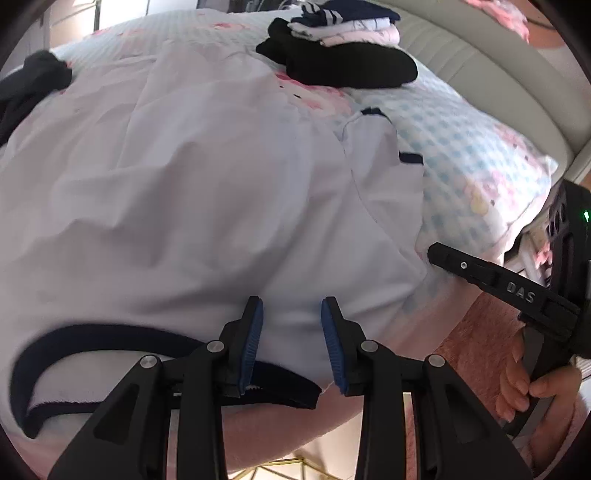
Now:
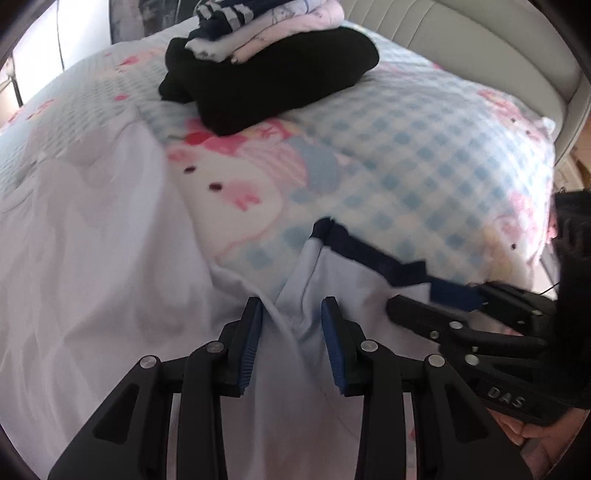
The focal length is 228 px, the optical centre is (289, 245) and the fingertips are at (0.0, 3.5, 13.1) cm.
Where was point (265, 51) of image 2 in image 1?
[343, 45]
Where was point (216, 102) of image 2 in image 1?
[304, 63]
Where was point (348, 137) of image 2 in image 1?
[380, 108]
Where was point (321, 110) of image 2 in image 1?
[366, 92]
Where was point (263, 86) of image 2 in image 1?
[335, 65]
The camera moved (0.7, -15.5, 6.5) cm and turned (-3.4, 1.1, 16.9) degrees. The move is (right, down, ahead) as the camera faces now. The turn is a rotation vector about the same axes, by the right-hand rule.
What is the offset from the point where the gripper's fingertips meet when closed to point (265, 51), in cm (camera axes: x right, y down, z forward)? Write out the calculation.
Same point in image 1: (343, 45)
Lens distortion: too large to triangulate
Depth ≈ 19.1 cm
Right of the camera ≈ -2.7 cm
Down from the camera ≈ -22.5 cm
From the fingertips = (right, down, depth) − fingertips = (-2.7, -22.5, 19.1) − (0.0, 3.5, 13.1) = (-2.7, -26.0, 6.0) cm
Would the fingertips close on that exact spot? no
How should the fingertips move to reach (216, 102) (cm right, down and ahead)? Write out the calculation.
Same point in image 1: (304, 63)
Lens distortion: too large to triangulate
Depth ≈ 19.7 cm
Right of the camera ≈ -7.6 cm
Down from the camera ≈ -15.1 cm
From the fingertips = (right, down, depth) − fingertips = (-7.6, -15.1, 19.7) − (0.0, 3.5, 13.1) = (-7.6, -18.6, 6.6) cm
Would the fingertips close on that exact spot? no
